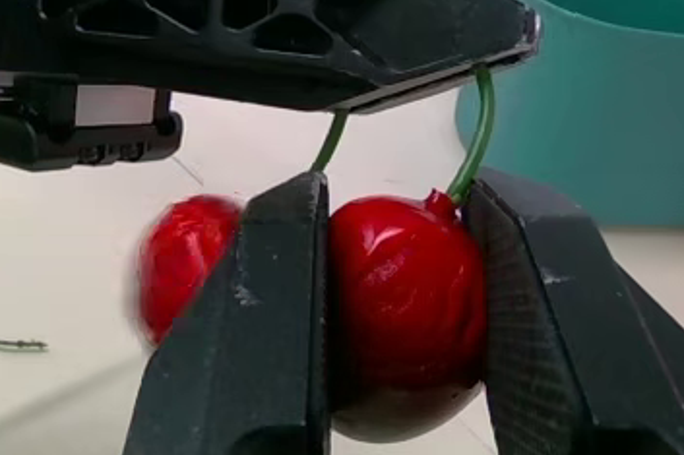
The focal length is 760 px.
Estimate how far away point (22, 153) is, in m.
0.120
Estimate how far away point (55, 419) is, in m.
0.311
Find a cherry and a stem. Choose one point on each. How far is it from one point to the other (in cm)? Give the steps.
Cherry: at (186, 239), depth ~ 9.8 cm
Stem: at (464, 181), depth ~ 8.8 cm
Difference across the image ~ 3.5 cm
Depth difference = 9.8 - 8.8 = 1.0 cm
Straight-line distance = sqrt(difference across the image**2 + depth difference**2) = sqrt(3.5**2 + 1.0**2) = 3.6 cm
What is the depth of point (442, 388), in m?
0.080
